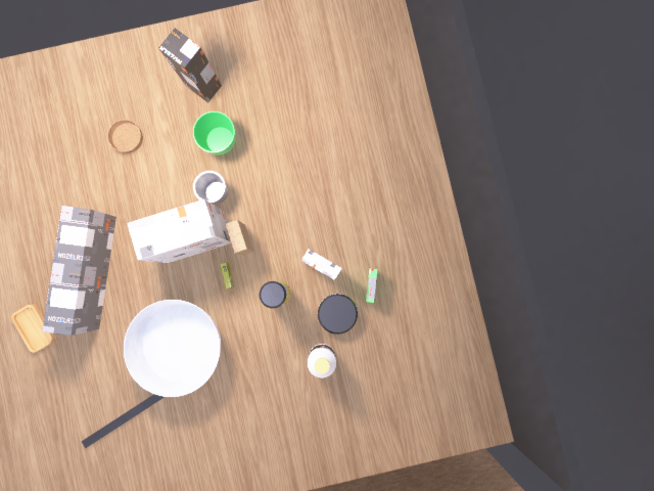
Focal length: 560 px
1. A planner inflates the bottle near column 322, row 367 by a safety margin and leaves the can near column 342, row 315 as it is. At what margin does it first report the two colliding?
about 28 mm
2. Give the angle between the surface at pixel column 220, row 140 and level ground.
about 0 deg
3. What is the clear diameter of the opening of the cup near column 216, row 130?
about 82 mm
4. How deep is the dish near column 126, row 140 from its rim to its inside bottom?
about 20 mm
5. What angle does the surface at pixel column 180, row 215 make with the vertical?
about 90 deg
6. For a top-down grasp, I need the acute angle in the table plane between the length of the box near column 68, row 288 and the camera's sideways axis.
about 83 deg
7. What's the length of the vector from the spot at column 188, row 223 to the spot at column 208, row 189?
about 215 mm
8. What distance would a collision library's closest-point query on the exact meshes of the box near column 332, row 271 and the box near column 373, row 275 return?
about 63 mm
